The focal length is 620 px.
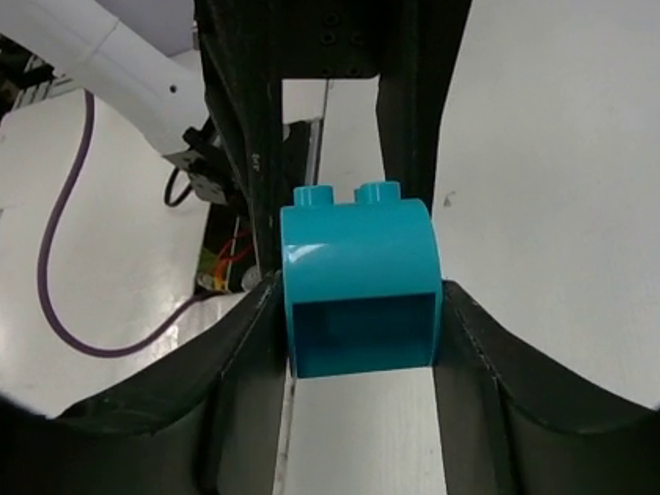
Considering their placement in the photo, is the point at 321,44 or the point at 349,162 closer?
the point at 321,44

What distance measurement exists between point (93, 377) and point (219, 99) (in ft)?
1.764

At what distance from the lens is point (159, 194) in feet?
2.445

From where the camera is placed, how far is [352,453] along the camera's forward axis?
1.602 ft

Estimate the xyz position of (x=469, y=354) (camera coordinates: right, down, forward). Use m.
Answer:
(0.022, 0.017, 0.097)

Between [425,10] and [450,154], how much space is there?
43.4cm

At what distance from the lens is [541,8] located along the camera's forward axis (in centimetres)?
60.8

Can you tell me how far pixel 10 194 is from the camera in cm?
90.1

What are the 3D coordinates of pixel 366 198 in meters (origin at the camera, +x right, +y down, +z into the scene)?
(0.008, -0.011, 0.140)

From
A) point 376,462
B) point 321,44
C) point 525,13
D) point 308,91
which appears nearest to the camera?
point 321,44

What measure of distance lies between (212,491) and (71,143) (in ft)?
2.968

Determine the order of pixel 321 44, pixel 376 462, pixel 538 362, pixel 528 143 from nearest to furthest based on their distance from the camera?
pixel 538 362, pixel 321 44, pixel 376 462, pixel 528 143

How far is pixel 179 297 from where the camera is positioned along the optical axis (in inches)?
25.63

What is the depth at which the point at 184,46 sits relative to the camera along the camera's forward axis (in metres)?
0.856

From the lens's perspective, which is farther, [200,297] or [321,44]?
[200,297]

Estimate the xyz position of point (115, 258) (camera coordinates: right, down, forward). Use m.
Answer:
(-0.246, 0.012, 0.726)

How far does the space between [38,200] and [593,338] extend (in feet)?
2.399

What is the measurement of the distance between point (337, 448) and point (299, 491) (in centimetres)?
4.3

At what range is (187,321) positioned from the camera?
2.070 feet

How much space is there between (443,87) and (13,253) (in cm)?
80.0

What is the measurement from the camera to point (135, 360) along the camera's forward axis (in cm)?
63.7

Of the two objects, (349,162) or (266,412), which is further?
(349,162)

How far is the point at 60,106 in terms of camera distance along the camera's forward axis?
0.958 meters
